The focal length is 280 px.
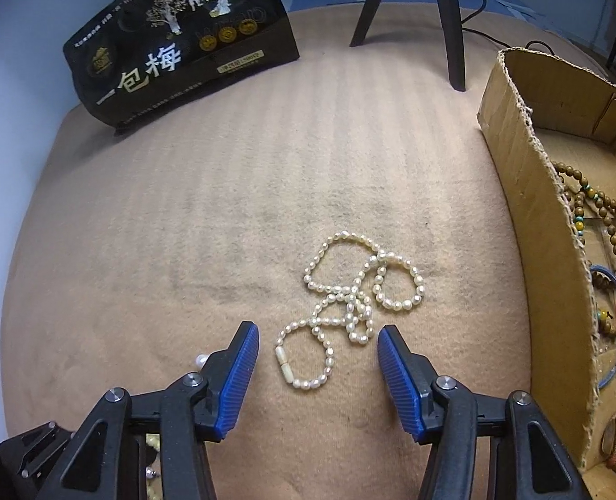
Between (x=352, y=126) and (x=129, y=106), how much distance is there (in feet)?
0.79

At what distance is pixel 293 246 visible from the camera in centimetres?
15.1

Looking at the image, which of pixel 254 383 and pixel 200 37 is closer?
pixel 254 383

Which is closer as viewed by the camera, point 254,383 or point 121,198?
point 254,383

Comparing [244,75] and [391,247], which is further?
[244,75]

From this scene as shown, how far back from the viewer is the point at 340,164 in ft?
0.54

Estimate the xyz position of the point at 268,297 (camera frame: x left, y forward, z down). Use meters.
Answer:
(0.021, 0.144, 0.025)

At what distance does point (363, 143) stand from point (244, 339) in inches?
5.41

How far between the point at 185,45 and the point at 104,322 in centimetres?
25.4

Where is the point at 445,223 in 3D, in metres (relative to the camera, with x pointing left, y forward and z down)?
(-0.074, 0.135, -0.014)

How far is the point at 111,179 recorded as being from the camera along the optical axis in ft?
0.74

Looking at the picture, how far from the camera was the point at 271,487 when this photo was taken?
0.10 metres

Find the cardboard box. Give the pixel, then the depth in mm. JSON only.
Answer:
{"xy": [535, 222], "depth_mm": 91}

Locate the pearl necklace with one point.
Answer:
(357, 289)

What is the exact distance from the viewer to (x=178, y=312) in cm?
15.3

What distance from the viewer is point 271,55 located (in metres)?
0.22

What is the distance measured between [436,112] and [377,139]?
0.06 meters

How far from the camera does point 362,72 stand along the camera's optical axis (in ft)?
0.65

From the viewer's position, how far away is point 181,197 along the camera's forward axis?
7.35 inches
